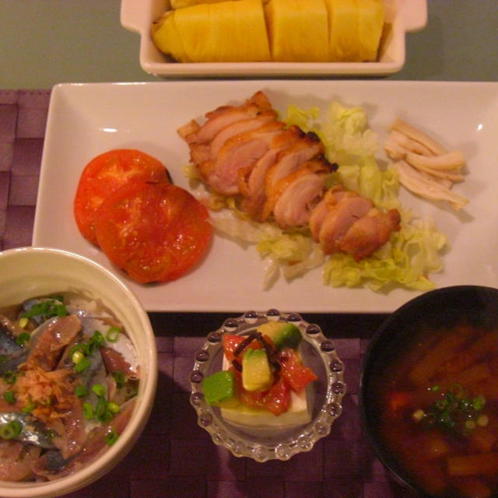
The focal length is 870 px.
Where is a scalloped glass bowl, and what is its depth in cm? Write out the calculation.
Location: (317, 391)
Endpoints: (194, 408), (342, 376)
Size in pixels = √((342 - 194)² + (408 - 376)²) = 151 px
Real size ≈ 9.3 cm
Distance from the camera = focal length × real size / size in pixels = 870 × 9.3 / 151 = 53.6 cm
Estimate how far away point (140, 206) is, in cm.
61.9
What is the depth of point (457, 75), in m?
0.711
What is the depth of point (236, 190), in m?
0.639
